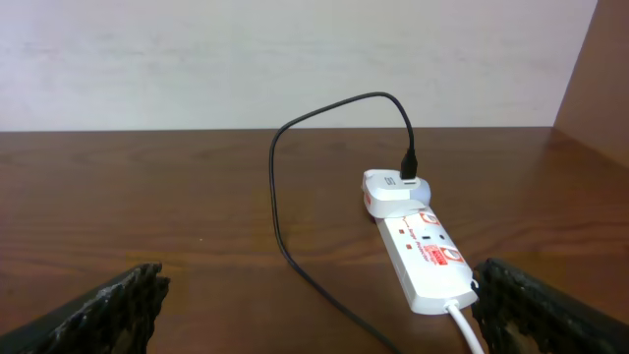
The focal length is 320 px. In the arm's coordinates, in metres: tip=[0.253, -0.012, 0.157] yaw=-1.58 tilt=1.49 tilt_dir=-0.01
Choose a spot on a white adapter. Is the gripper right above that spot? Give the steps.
White adapter: pixel (390, 192)
Spot straight below the gripper: below the image
Gap right in the image ≈ 0.083 m
Gap up in the image ≈ 0.225 m
Image right, in the arm's axes = (cos(yaw), sin(yaw)) = (cos(-1.58), sin(-1.58)) = (-0.009, -1.000)
Image up, in the arm's axes = (-sin(yaw), cos(yaw)) = (1.000, -0.009)
Move = gap right * image right + gap up * image up = 0.083 * (-0.009, -1.000) + 0.225 * (1.000, -0.009) = (0.224, -0.085) m
New position = tip + move = (0.253, -0.012) + (0.224, -0.085) = (0.477, -0.097) m
Length of the move = sqrt(0.224^2 + (-0.085)^2) = 0.240 m
Lined up (within 0.02 m)? 0.240 >= 0.02, so no
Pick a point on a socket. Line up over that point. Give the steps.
Socket: pixel (423, 258)
Spot straight below the gripper: below the image
Gap right in the image ≈ 0.104 m
Gap up in the image ≈ 0.158 m
Image right, in the arm's axes = (cos(yaw), sin(yaw)) = (cos(-1.58), sin(-1.58)) = (-0.009, -1.000)
Image up, in the arm's axes = (-sin(yaw), cos(yaw)) = (1.000, -0.009)
Move = gap right * image right + gap up * image up = 0.104 * (-0.009, -1.000) + 0.158 * (1.000, -0.009) = (0.157, -0.105) m
New position = tip + move = (0.253, -0.012) + (0.157, -0.105) = (0.410, -0.117) m
Length of the move = sqrt(0.157^2 + (-0.105)^2) = 0.189 m
Lined up before the move (within 0.02 m)? 0.189 >= 0.02, so no
